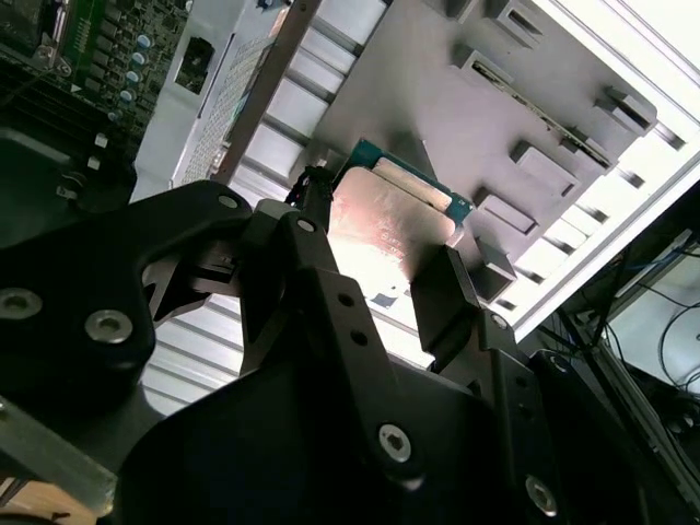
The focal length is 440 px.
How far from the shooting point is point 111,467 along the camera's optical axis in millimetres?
59

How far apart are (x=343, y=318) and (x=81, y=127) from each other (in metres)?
0.33

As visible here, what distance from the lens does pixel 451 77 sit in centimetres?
31.7

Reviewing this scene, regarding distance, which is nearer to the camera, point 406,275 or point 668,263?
point 406,275

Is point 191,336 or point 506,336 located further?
point 191,336

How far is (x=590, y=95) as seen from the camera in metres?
0.32

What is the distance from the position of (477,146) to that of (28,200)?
32.5 cm

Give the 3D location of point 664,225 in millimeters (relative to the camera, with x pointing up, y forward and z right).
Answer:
(93, 1201, 885)

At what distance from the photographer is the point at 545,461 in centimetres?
7.7

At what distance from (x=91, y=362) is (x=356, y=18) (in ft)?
1.00

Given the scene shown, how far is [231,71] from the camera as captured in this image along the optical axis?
19.5cm

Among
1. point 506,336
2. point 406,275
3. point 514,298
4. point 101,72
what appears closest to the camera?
point 506,336

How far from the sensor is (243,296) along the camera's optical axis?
113 millimetres

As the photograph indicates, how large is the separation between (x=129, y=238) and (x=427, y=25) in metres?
0.28

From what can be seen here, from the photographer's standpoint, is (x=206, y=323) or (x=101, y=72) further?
(x=206, y=323)

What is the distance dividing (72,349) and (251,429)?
0.03 m

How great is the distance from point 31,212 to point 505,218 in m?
0.35

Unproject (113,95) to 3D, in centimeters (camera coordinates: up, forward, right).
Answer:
(11.8, 31.1, -17.0)

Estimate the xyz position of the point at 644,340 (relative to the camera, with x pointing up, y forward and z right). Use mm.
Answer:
(-267, 1401, 968)

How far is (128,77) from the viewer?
0.30m

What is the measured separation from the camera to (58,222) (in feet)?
0.93

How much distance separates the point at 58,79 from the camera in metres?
0.30

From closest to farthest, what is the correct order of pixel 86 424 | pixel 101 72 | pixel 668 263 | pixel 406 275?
1. pixel 86 424
2. pixel 406 275
3. pixel 101 72
4. pixel 668 263
